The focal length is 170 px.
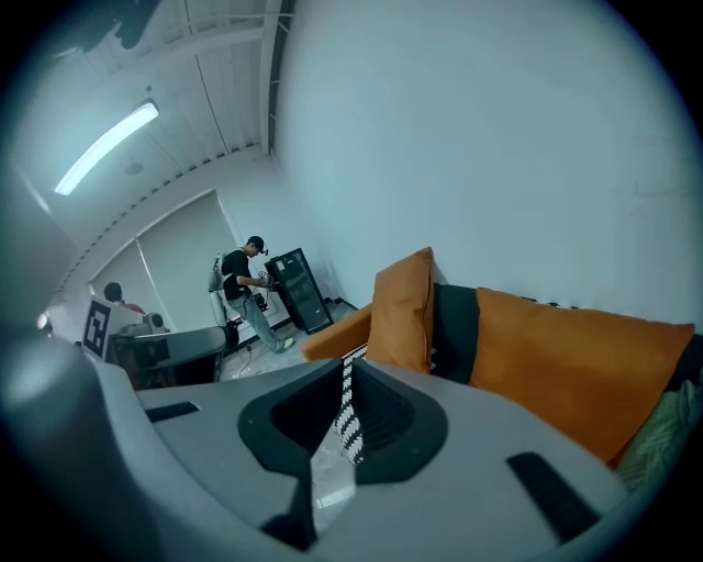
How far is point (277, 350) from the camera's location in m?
1.832

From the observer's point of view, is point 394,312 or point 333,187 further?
point 333,187

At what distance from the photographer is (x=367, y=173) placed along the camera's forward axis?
2.561 ft

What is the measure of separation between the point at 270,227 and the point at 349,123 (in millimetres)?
2028

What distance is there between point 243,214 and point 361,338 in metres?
2.461

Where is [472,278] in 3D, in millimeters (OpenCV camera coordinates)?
(444, -2, 538)

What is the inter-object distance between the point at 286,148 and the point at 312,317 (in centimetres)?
210.6

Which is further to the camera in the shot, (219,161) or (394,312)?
(219,161)

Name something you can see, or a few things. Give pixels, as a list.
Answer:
- person (250, 287)

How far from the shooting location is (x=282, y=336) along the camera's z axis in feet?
7.368

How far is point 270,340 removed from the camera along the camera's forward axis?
1787 millimetres

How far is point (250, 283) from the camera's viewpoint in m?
1.561

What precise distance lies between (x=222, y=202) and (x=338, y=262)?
6.768 ft

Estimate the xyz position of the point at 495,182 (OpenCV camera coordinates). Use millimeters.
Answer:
(393, -264, 334)

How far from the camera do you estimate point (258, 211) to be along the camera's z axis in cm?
222.0

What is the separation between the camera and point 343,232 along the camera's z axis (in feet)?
4.458

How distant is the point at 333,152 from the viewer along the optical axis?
3.049 ft

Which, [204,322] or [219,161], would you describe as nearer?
[219,161]
